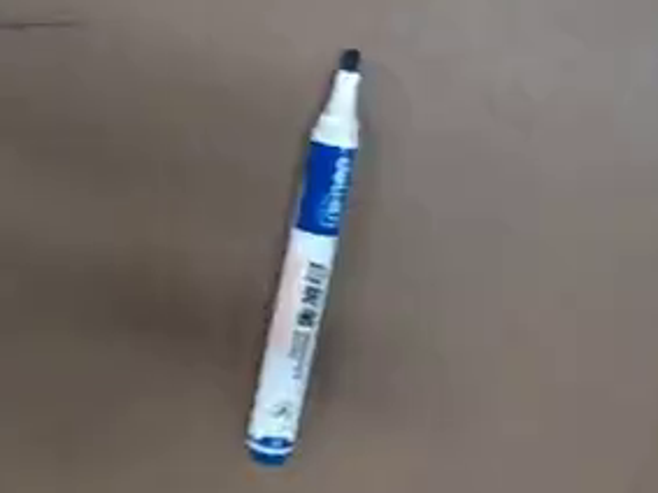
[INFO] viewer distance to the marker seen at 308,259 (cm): 28.4
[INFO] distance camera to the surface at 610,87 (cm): 28.4
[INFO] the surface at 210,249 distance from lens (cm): 29.5
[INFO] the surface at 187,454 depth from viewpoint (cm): 30.8
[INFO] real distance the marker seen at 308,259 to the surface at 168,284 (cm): 4.9
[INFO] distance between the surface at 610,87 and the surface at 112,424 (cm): 19.8
